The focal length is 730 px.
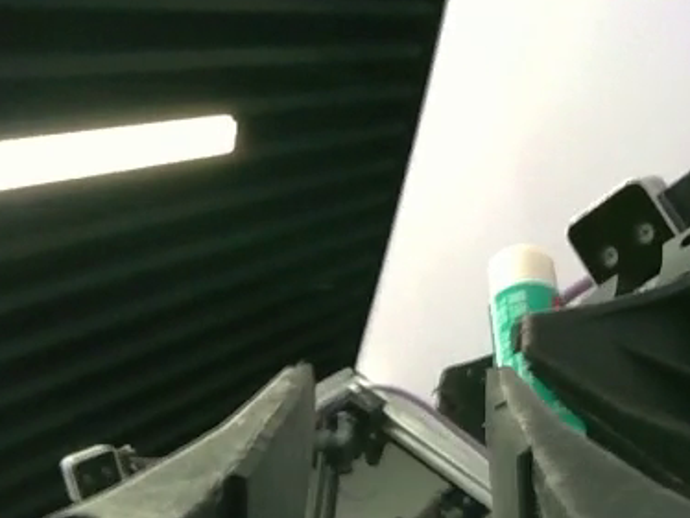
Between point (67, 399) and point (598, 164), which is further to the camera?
point (67, 399)

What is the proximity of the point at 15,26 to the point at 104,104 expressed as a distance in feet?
1.268

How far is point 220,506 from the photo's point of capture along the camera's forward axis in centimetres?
8.2

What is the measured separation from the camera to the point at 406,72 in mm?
3454

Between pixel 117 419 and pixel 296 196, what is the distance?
1.320 metres

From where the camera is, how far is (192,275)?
3287 millimetres

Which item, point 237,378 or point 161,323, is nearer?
point 161,323

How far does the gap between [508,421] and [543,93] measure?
0.652m

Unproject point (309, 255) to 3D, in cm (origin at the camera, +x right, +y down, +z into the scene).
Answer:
(-17.1, -1.7, 369.3)

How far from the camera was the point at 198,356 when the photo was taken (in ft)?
11.690

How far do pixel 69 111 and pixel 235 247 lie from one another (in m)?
0.997

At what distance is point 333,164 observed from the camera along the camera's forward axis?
3444 millimetres

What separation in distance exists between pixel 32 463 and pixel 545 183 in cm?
311.4

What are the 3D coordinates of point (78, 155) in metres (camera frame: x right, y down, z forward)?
(-0.906, -0.353, 2.615)

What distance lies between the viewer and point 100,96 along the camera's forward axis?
2610mm

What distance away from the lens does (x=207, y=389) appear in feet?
12.279

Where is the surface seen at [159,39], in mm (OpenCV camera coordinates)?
(-632, -758, 2616)

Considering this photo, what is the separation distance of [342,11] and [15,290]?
1643mm

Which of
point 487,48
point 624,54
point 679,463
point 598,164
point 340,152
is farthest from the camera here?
point 340,152

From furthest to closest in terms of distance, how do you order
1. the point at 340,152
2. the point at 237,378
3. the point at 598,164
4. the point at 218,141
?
the point at 237,378 > the point at 340,152 > the point at 218,141 > the point at 598,164

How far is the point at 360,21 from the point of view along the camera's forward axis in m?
3.082

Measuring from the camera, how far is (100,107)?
2.635 metres
